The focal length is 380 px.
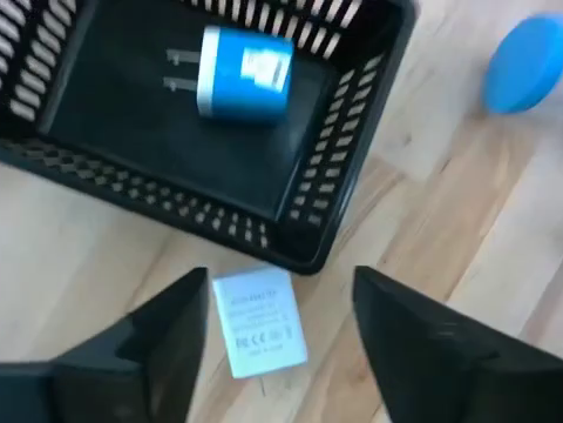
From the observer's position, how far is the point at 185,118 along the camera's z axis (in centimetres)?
18.5

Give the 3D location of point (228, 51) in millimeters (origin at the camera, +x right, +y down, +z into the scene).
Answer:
(-22, -65, 154)

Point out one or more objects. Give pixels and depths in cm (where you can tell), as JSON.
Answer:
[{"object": "small white charger block", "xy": [259, 323], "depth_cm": 17.0}, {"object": "blue-and-white charger", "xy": [243, 73], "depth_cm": 15.6}, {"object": "black tray", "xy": [0, 141]}]

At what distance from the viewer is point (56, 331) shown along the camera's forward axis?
180mm

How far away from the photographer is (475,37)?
0.208 metres

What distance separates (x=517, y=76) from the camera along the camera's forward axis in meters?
0.181

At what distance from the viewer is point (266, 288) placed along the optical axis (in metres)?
0.171

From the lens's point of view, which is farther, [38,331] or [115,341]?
[38,331]

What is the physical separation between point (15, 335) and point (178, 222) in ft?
0.388

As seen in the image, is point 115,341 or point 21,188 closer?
point 115,341

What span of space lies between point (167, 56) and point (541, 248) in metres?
0.220

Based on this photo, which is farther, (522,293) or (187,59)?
(522,293)

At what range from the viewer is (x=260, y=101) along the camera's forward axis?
16.0 cm

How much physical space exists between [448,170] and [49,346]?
224 millimetres

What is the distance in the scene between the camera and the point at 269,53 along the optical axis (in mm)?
156

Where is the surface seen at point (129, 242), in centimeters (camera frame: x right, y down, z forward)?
(-7.6, 1.6, 18.5)

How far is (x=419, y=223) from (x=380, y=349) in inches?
5.04

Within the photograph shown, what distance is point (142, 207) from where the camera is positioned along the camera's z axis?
13.5 centimetres
